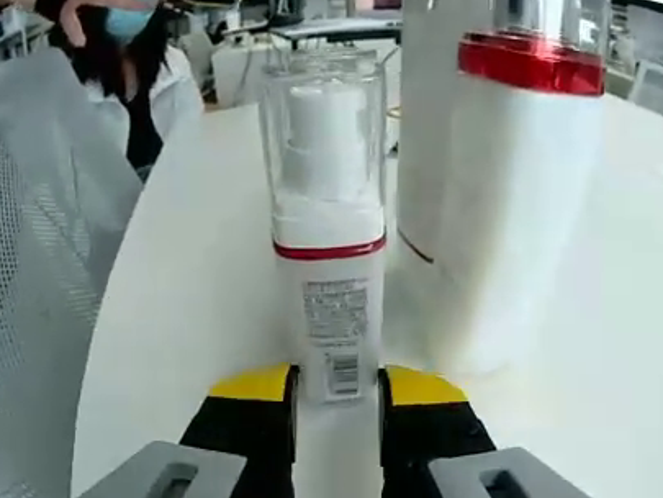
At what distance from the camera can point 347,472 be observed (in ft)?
0.356

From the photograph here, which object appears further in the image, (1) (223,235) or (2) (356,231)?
(1) (223,235)

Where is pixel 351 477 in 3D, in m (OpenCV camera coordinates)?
(0.007, 0.085, 0.107)

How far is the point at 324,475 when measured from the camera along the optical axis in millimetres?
108

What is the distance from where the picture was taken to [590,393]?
11.6 cm

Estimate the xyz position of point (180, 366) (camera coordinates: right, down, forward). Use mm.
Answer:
(-71, 57, 147)

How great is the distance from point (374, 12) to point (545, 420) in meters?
0.821

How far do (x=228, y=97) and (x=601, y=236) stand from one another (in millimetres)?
1915

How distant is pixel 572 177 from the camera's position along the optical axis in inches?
3.07

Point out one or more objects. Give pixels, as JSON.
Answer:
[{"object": "small clear-capped bottle", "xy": [324, 228]}]

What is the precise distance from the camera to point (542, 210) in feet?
0.272

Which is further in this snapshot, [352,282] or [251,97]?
[251,97]

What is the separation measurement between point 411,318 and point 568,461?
4.15 inches

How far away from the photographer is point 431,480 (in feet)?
0.179

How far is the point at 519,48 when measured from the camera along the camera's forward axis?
0.210 feet

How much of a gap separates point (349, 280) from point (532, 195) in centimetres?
5.4

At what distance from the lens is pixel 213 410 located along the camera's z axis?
0.081 m

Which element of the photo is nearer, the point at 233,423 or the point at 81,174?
the point at 233,423
